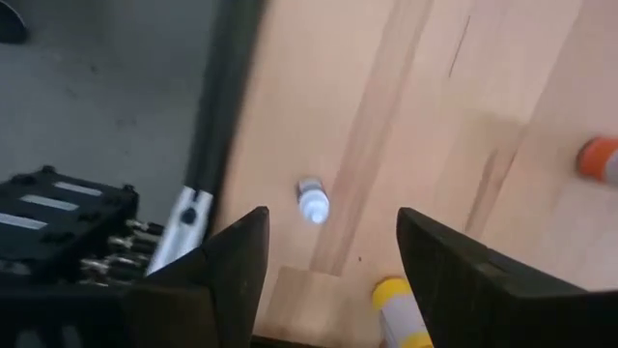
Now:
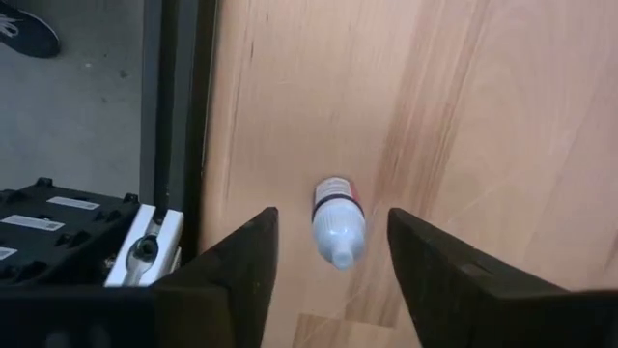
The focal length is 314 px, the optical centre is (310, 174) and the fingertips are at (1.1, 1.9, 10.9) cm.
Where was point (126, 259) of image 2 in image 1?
[176, 223]
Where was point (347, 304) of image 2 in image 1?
[312, 257]
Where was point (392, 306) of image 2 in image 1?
[341, 259]
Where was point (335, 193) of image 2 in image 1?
[311, 187]
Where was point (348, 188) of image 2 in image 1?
[318, 183]
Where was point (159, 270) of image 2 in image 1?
[196, 237]
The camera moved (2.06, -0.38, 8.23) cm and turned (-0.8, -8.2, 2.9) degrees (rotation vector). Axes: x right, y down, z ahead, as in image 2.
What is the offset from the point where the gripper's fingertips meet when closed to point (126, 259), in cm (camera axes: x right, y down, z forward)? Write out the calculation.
Same point in image 1: (176, 223)
Lens distortion: small
Without the rotation = (176, 223) rotated by (0.8, 8.2, -2.9) degrees = (229, 222)
Disparity in x = 229 - 126 = 103 px
Pixels from centre = 229 - 310 = -81 px
Depth = (focal length * move right - pixels from centre * move ahead) / disparity = (314 * 2.06 - (-81) * 8.23) / 103 = (646.84 - (-666.63)) / 103 = 1313.47 / 103 = 12.8 cm
Right of the camera = (x - centre x) * depth / focal length = (126 - 310) * 12.8 / 314 = -7.5 cm
Down from the camera = (y - centre y) * depth / focal length = (259 - 174) * 12.8 / 314 = 3.5 cm
From the fingertips = (right, down, depth) - fingertips = (-7.5, 3.5, 12.8) - (1.1, 1.9, 10.9) = (-8.6, 1.6, 1.9) cm
Between the fingers? no
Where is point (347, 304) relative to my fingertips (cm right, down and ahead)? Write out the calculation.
Same point in image 1: (312, 257)
Lens distortion: small
Without the rotation = (312, 257) rotated by (0.8, 8.2, -2.9) degrees = (361, 252)
Disparity in y = 252 - 304 = -52 px
Pixels from centre = 252 - 174 = 78 px
Depth = (focal length * move down - pixels from centre * move ahead) / disparity = (314 * (-0.38) - 78 * 8.23) / (-52) = (-119.32 - 641.94) / (-52) = -761.26 / (-52) = 14.6 cm
Right of the camera = (x - centre x) * depth / focal length = (347 - 310) * 14.6 / 314 = 1.7 cm
Down from the camera = (y - centre y) * depth / focal length = (304 - 174) * 14.6 / 314 = 6.0 cm
From the fingertips = (right, down, depth) - fingertips = (1.7, 6.0, 14.6) - (1.1, 1.9, 10.9) = (0.6, 4.1, 3.7) cm
Between the fingers? no
